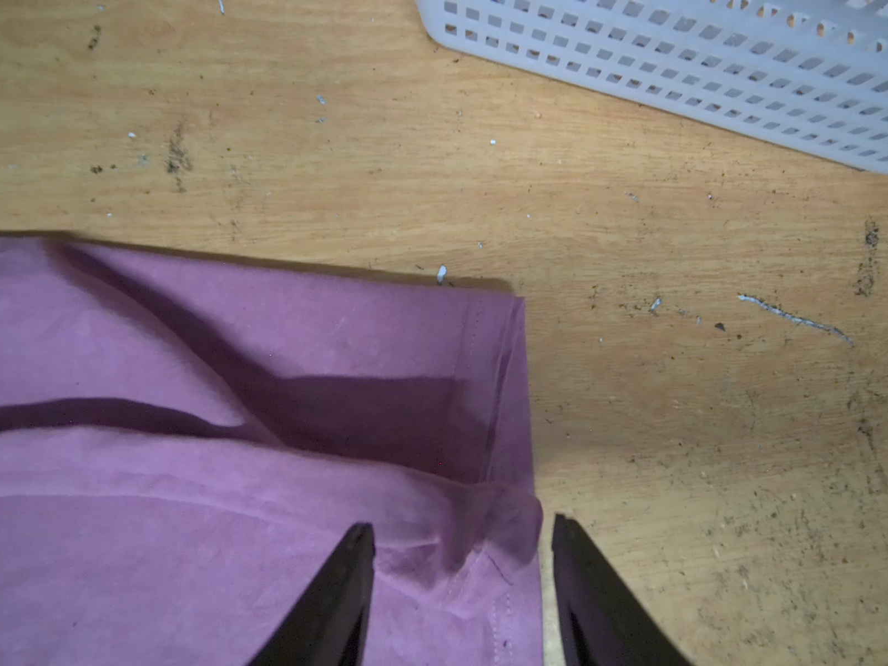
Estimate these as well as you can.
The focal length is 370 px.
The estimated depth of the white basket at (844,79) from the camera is fifteen centimetres.
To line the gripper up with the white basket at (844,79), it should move sixteen centimetres right and eleven centimetres up.
